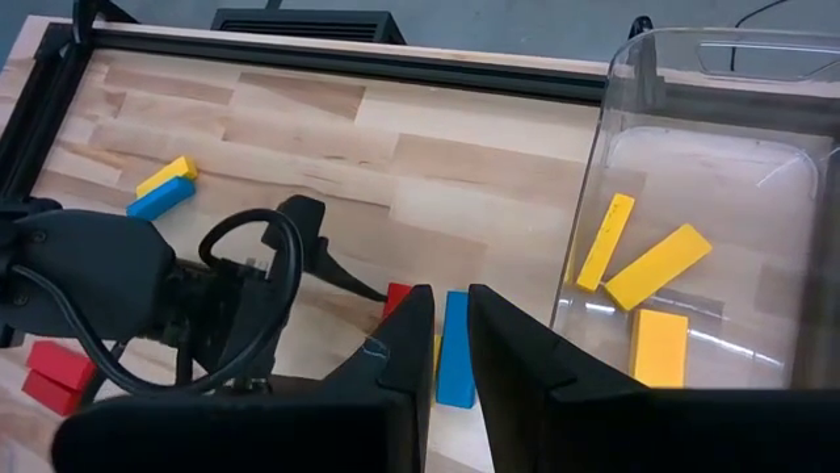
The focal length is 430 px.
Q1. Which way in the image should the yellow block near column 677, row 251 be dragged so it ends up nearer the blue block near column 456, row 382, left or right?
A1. left

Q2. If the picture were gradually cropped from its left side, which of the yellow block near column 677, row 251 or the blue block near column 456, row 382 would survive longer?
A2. the yellow block

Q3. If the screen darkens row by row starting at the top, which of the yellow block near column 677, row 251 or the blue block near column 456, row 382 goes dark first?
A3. the yellow block

